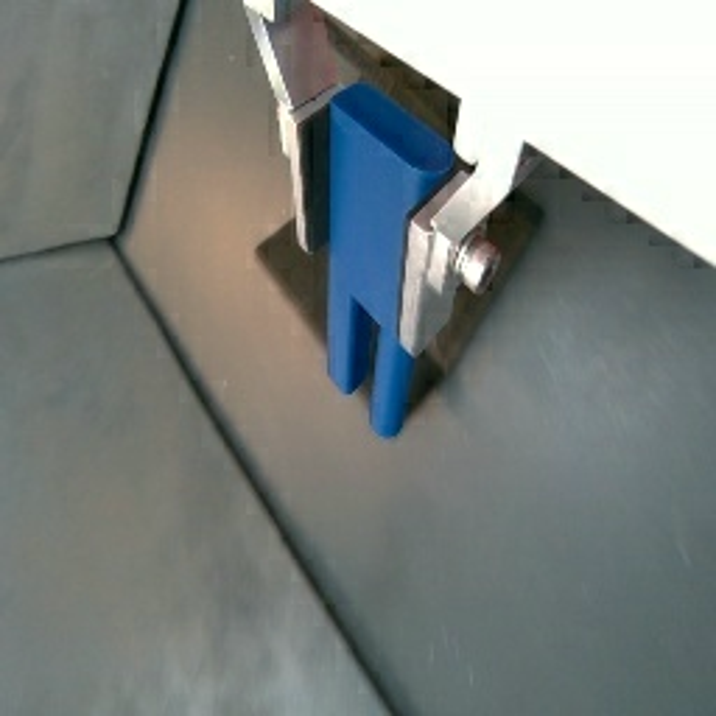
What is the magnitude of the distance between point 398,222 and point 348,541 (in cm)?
20.5

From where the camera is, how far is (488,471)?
9.20 inches

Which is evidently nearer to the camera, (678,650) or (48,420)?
(678,650)

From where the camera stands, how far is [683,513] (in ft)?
0.62

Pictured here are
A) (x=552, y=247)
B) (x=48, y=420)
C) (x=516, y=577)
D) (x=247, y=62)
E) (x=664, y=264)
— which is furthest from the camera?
(x=48, y=420)

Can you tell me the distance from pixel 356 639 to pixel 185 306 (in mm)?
233

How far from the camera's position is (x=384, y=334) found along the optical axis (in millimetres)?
161

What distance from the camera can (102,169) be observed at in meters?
0.37

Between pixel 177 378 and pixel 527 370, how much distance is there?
0.27m

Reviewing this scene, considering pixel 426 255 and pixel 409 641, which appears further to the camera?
pixel 409 641

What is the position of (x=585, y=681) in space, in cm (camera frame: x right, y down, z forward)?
(11.8, 12.1, 21.5)

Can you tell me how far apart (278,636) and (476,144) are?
0.27 meters

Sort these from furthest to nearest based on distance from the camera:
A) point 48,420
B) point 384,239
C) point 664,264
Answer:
point 48,420 > point 664,264 > point 384,239

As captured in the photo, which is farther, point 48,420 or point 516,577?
point 48,420

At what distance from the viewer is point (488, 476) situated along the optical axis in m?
0.23

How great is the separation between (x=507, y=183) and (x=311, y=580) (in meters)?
0.27

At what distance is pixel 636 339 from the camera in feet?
0.63

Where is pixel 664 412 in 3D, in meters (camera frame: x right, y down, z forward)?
(0.138, 0.018, 0.189)

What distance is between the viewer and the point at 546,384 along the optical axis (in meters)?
0.21

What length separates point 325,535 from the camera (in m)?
0.30

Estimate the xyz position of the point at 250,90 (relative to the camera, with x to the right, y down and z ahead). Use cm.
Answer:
(-7.0, -14.0, 30.4)

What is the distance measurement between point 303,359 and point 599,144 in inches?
9.64

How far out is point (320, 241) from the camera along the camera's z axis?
0.499ft
